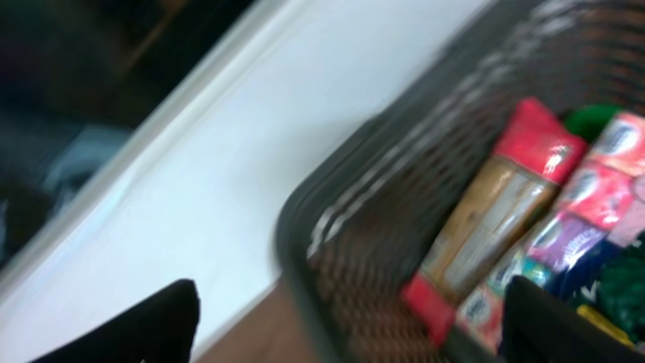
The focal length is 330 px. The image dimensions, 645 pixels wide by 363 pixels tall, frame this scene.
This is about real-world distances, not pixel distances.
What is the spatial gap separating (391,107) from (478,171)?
15.9cm

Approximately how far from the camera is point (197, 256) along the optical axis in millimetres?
530

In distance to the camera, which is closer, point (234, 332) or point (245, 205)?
point (245, 205)

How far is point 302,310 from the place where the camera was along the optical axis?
29.7 centimetres

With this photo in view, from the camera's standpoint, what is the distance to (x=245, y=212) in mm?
515

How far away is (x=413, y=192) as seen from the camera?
15.96 inches

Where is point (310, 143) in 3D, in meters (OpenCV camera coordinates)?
(-0.020, -0.056, 0.485)

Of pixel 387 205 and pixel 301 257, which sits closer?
pixel 301 257

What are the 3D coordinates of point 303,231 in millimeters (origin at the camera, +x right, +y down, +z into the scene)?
(-22, 53, 349)

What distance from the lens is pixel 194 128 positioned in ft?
1.341

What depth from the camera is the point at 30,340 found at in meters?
0.493

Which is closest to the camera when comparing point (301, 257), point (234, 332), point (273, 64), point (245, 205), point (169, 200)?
point (301, 257)

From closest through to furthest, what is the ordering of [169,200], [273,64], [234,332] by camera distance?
[273,64] → [169,200] → [234,332]

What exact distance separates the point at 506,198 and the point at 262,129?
1.020ft

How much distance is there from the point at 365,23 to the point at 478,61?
0.147 meters

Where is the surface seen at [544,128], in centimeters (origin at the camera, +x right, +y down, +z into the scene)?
(25.5, -6.2, 37.5)

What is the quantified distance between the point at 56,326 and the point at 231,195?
1.122 feet

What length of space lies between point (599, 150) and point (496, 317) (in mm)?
195

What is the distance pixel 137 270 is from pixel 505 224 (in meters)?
0.512

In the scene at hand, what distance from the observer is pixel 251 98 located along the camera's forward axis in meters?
0.407

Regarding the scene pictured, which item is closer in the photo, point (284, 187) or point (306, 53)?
point (306, 53)

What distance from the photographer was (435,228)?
458mm

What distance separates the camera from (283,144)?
0.466 m
